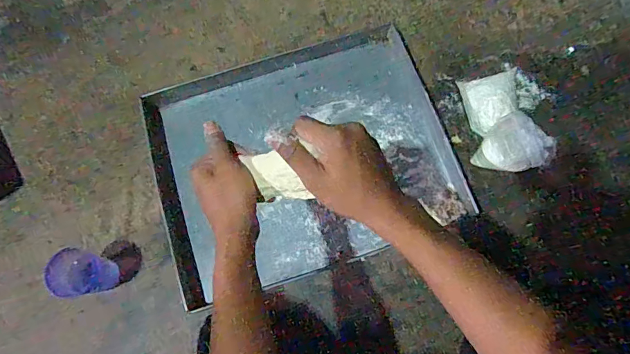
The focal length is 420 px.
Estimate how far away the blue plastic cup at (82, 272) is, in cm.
71.0
